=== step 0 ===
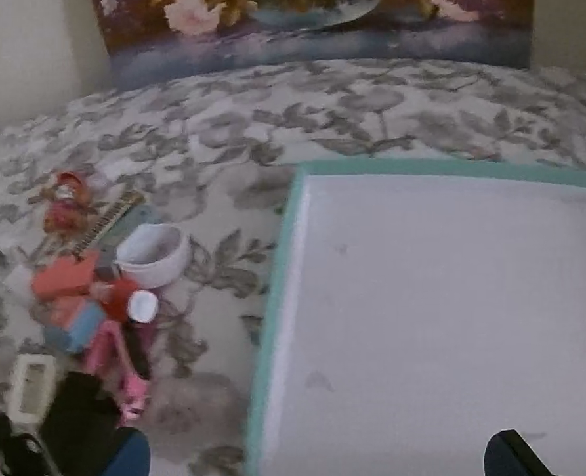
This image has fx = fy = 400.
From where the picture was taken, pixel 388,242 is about 275 mm away.
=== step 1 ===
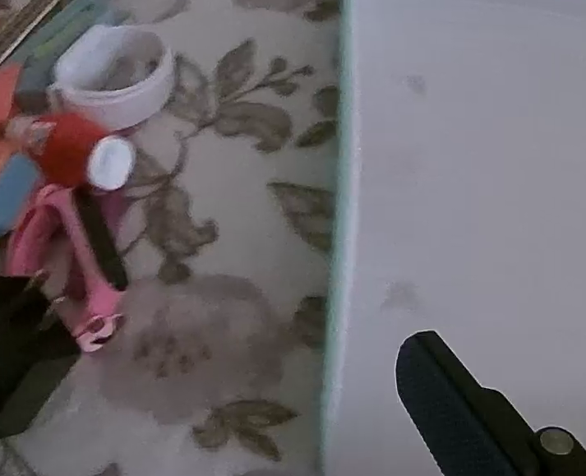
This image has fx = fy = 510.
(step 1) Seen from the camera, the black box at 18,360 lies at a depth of 141 mm.
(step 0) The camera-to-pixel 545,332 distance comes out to 209 mm.
